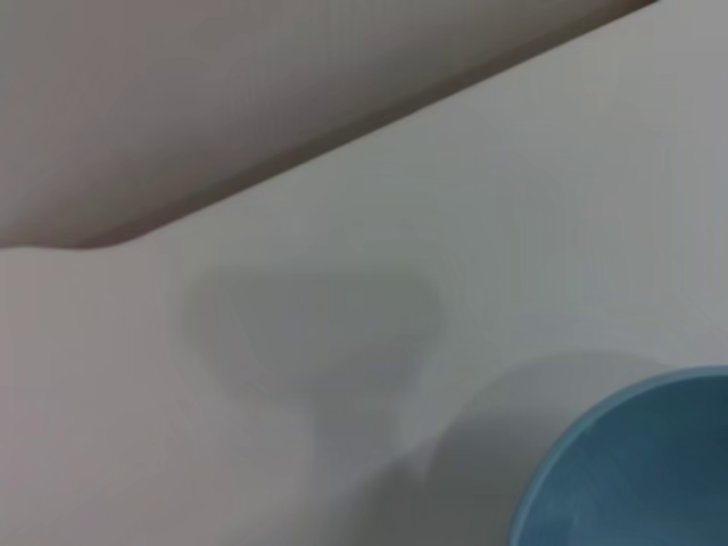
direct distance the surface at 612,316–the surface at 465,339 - 62 millimetres.
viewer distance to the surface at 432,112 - 331 millimetres.
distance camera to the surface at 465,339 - 282 millimetres.
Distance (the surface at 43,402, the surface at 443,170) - 193 millimetres.
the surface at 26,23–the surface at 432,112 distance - 178 millimetres.
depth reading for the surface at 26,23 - 224 millimetres.
